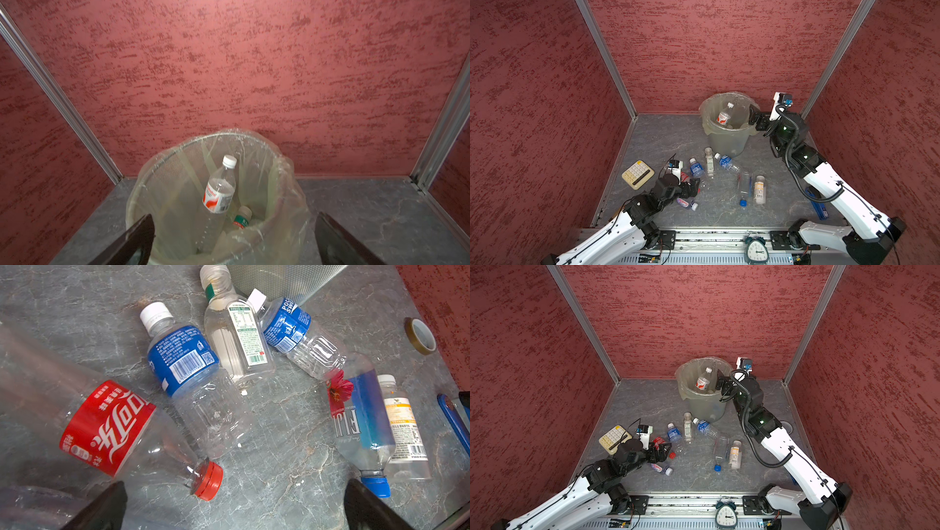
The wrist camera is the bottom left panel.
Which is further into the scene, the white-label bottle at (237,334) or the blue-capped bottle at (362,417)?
blue-capped bottle

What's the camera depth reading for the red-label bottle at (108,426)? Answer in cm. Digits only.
16

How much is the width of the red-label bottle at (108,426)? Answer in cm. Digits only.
5

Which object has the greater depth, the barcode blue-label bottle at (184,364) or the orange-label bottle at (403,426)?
orange-label bottle

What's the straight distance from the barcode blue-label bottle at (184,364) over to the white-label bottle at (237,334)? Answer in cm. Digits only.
7

